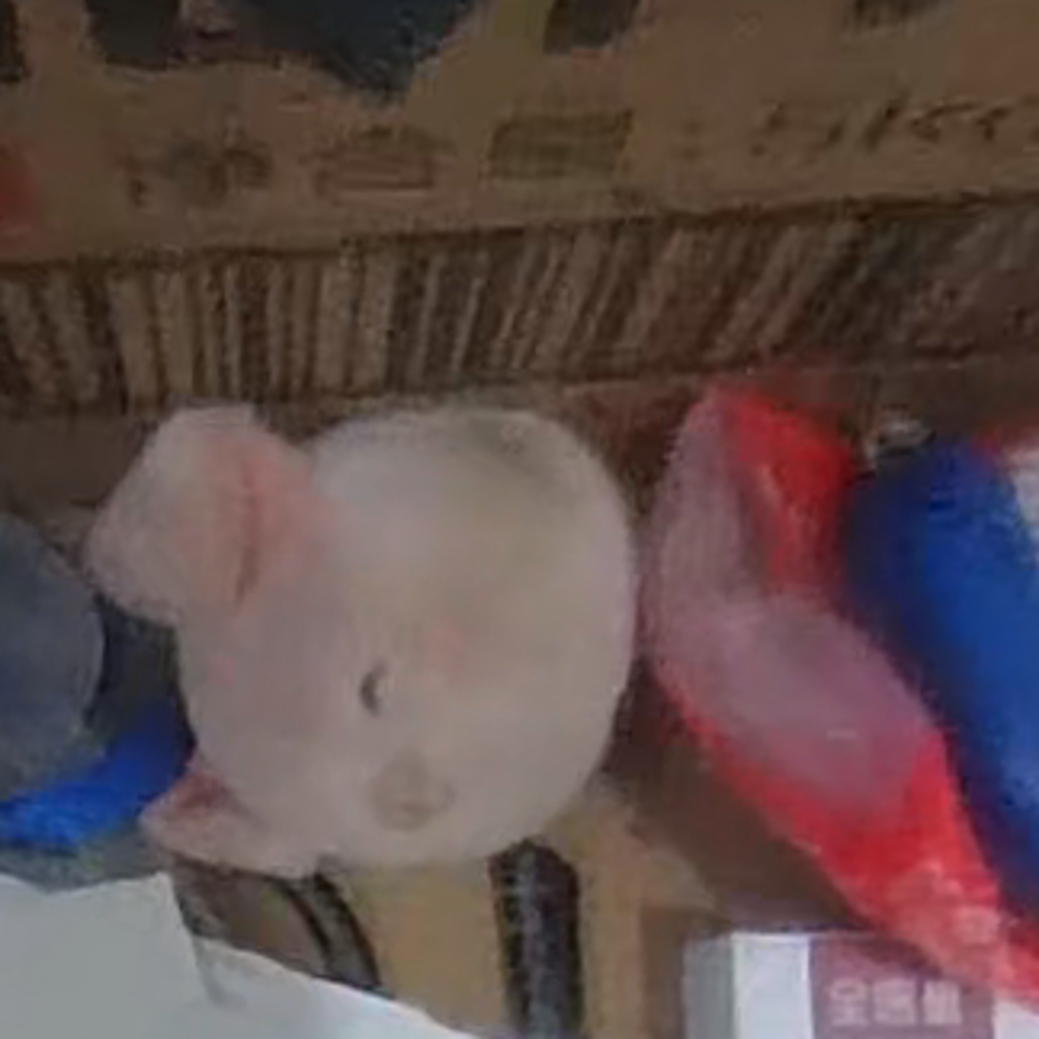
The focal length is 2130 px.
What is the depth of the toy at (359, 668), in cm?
39.2
